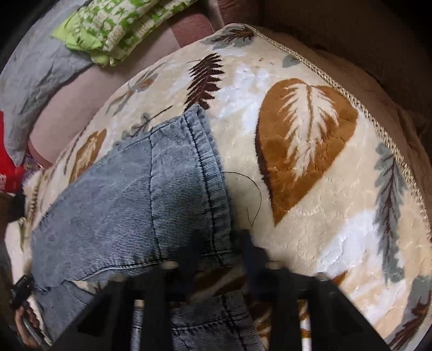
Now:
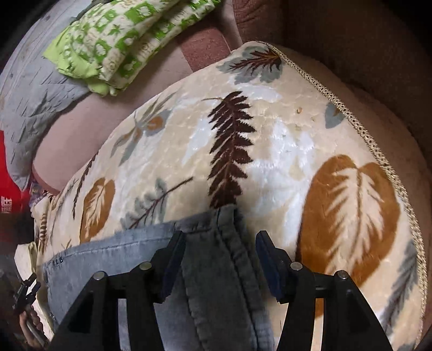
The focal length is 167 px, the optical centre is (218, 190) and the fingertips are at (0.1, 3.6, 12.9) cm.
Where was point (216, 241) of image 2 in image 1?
[182, 126]
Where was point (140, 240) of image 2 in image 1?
[123, 148]
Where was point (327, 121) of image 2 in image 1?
[284, 64]
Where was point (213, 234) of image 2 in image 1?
[180, 121]
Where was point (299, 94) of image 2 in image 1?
[263, 51]
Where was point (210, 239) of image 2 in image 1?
[177, 125]
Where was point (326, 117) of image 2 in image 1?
[283, 62]
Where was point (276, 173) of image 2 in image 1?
[237, 91]
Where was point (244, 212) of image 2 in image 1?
[210, 118]
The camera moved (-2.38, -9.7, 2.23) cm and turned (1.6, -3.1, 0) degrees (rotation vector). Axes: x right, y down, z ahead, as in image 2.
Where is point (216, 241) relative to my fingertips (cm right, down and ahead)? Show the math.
Same point in image 1: (182, 126)
Lens distortion: small
Without the rotation = (182, 126) rotated by (-1.6, 3.1, 0) degrees = (192, 132)
Disparity in y = 132 − 241 = -109 px
Pixels from centre = 132 − 190 = -58 px
Depth = (focal length × move down − pixels from centre × move ahead) ÷ disparity = (167 × (-9.7) − (-58) × 2.23) ÷ (-109) = (-1619.9 − (-129.34)) ÷ (-109) = -1490.56 ÷ (-109) = 13.7 cm
Right of the camera = (x − centre x) × depth ÷ focal length = (216 − 218) × 13.7 ÷ 167 = -0.2 cm
Down from the camera = (y − centre y) × depth ÷ focal length = (241 − 190) × 13.7 ÷ 167 = 4.2 cm
Offset = (right, down, depth) − fingertips = (-0.2, 4.2, 13.7) − (0.1, 3.6, 12.9) = (-0.3, 0.6, 0.8) cm
Between the fingers? maybe
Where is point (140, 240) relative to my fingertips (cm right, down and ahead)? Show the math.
Same point in image 1: (123, 148)
Lens distortion: too large to triangulate
Depth by eye ≈ 16.5 cm
Right of the camera ≈ -8.8 cm
Down from the camera ≈ 5.6 cm
Offset = (right, down, depth) − fingertips = (-8.8, 5.6, 16.5) − (0.1, 3.6, 12.9) = (-8.9, 2.0, 3.6) cm
Between the fingers? no
